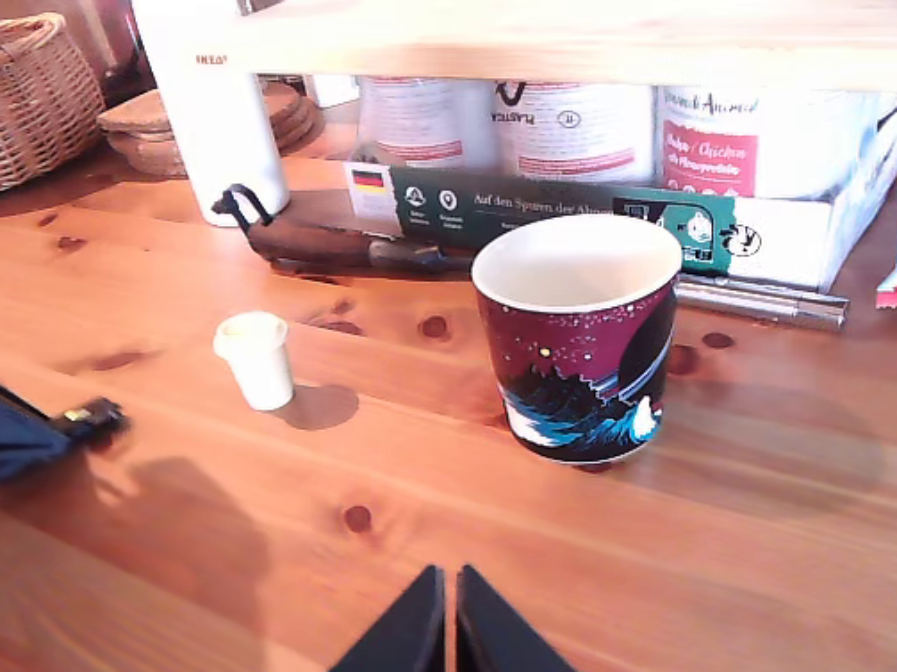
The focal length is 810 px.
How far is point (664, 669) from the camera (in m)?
0.27
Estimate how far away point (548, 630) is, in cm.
28.9
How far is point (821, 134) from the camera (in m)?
0.39
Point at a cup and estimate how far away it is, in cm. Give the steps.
Position in the image: (576, 287)
Opposite edges: (576, 216), (576, 462)
Size in pixels = 462 − 216 = 246 px
True size ≈ 10.9 cm
Distance = focal length × true size / size in pixels = 810 × 10.9 / 246 = 35.9 cm
